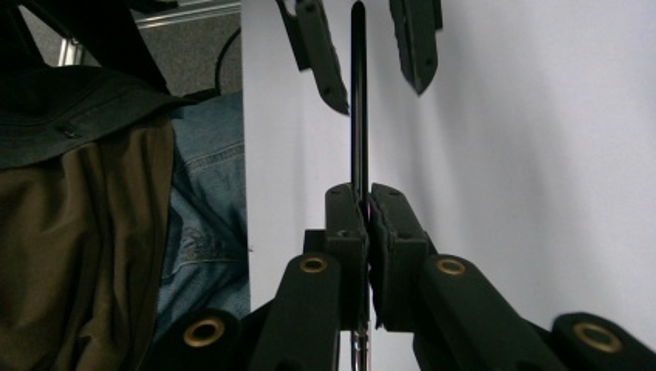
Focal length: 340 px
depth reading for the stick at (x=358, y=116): 101 mm
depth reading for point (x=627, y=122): 194 mm
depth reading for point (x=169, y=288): 269 mm
